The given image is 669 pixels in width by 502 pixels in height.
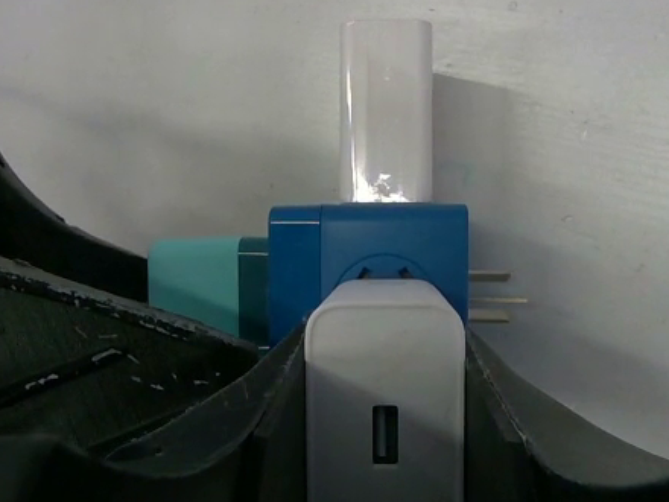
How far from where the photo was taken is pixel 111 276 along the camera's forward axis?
23.6 centimetres

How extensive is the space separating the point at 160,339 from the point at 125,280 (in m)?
0.095

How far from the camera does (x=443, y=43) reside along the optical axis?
22.5 cm

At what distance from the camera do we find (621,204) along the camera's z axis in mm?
193

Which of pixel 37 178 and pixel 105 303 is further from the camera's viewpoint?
pixel 37 178

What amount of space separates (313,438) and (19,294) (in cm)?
7.6

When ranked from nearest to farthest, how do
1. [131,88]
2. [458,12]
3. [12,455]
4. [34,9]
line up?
1. [12,455]
2. [458,12]
3. [131,88]
4. [34,9]

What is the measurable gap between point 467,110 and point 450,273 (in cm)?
8.2

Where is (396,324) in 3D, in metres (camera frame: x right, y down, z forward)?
(0.012, 0.014, 0.113)

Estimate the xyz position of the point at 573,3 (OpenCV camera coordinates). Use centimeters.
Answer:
(8.2, -8.5, 20.0)

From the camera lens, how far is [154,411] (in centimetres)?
15.1

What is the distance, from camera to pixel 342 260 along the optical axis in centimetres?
17.0

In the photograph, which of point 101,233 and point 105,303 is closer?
point 105,303

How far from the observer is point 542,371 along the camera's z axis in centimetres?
20.7

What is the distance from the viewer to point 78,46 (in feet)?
1.083

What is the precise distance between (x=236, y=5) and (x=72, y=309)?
18.1 centimetres

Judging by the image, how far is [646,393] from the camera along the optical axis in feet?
0.622

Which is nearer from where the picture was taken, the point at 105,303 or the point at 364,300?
the point at 364,300

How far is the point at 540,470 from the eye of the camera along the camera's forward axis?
0.194 ft

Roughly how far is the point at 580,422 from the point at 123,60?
0.294 m

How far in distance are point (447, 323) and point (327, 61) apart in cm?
16.8

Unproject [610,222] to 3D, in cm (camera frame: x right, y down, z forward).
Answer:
(9.4, -1.0, 19.5)

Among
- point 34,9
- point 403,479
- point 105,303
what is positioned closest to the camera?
point 403,479
